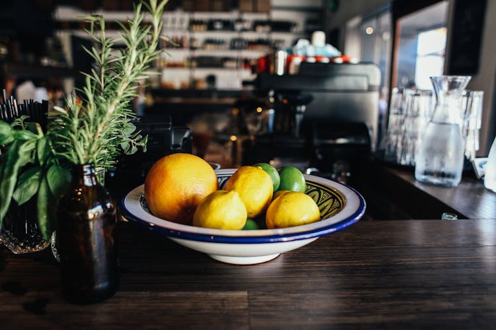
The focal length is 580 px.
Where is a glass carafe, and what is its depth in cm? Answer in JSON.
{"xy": [443, 135], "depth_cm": 135.7}
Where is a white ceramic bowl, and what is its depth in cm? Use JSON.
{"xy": [262, 239], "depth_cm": 72.2}
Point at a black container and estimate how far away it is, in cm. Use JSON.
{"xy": [86, 239], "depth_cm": 70.2}
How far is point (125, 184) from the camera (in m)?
1.117
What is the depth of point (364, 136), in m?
1.956
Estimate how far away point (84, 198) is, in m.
0.701
